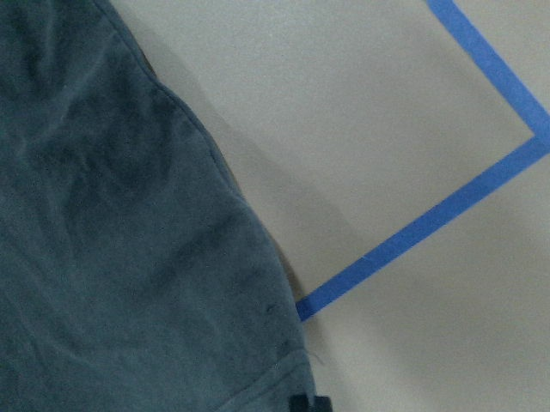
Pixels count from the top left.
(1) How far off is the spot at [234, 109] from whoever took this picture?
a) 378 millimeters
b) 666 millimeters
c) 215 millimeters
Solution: c)
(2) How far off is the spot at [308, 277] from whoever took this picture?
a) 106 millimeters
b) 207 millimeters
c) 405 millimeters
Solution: b)
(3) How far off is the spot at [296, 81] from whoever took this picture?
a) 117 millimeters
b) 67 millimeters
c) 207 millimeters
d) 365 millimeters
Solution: c)
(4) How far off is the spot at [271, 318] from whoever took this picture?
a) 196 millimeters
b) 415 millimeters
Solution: a)
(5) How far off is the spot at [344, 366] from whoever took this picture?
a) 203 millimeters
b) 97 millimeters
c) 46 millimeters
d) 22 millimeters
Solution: a)
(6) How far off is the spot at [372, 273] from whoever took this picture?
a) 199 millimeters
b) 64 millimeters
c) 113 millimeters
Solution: a)
